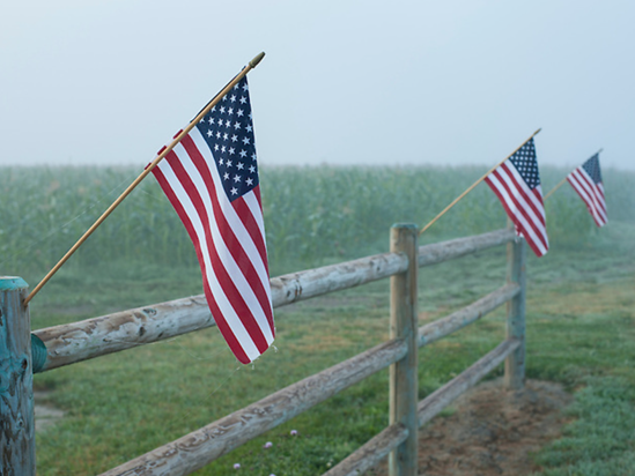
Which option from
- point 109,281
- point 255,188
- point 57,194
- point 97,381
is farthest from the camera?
point 57,194

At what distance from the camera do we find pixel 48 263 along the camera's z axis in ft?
40.5

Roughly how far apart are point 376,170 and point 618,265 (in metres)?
8.92

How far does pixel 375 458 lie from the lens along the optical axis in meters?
3.58

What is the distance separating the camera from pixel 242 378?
6531mm

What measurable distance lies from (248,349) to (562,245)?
48.6ft

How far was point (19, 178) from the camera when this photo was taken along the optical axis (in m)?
18.2

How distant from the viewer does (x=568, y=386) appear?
6108mm

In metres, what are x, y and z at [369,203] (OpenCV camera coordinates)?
(1.21, -0.79, 15.50)

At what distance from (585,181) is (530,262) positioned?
782 cm

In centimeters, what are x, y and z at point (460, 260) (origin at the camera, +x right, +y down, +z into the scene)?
(310, 49, 1443)

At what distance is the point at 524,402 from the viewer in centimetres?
577

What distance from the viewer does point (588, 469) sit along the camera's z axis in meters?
4.31

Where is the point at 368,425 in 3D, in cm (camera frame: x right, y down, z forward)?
(39, 143, 508)

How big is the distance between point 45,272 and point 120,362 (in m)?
6.07

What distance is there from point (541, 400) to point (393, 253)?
2.88 metres

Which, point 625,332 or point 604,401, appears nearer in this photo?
point 604,401

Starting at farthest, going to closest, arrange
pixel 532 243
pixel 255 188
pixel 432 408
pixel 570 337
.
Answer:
1. pixel 570 337
2. pixel 532 243
3. pixel 432 408
4. pixel 255 188

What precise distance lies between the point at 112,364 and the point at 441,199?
40.1 feet

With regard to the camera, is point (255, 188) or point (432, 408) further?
point (432, 408)

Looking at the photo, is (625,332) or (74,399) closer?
(74,399)

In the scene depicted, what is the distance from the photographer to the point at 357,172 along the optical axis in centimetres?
1824

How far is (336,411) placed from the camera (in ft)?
17.9
